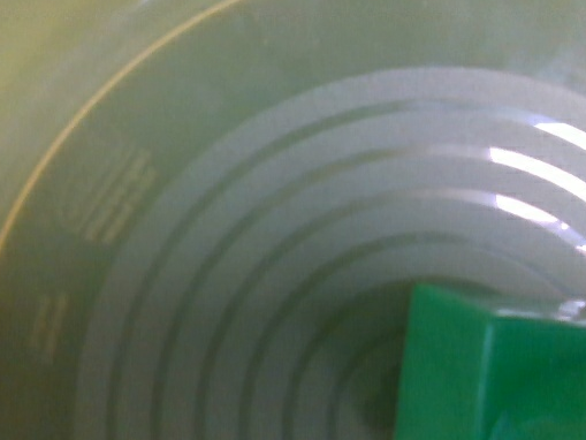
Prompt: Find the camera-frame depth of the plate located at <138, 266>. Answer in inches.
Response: 4.4in

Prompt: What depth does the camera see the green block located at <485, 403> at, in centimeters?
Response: 7.7cm

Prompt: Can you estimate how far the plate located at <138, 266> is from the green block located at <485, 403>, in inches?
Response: 2.3in

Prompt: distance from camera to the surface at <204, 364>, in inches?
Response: 4.4in

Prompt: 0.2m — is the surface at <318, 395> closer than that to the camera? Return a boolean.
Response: True

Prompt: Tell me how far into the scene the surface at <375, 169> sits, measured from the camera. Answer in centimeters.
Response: 11.3cm

